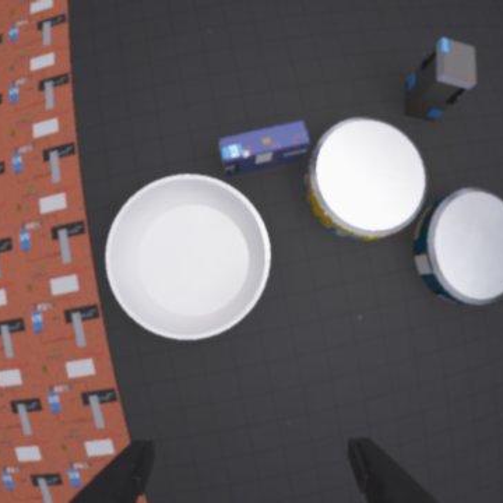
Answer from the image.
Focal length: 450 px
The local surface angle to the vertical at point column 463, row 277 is 90 deg.
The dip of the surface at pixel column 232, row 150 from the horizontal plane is 1 deg.
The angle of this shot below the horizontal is 85 deg.
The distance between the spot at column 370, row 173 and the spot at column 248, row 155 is 8.4 cm.
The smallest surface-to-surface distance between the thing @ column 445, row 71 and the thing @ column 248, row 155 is 9.3 cm.
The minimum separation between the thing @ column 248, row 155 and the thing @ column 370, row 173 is 0.5 cm.
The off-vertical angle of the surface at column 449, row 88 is 0 deg.
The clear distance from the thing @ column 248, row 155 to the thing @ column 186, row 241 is 1.4 cm.
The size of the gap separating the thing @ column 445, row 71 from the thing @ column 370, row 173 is 3.0 cm.
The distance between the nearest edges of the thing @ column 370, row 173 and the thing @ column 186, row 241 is 4.2 cm.
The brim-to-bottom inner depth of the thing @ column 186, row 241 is 4.0 cm.
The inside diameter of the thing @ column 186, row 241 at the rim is 9.9 cm.
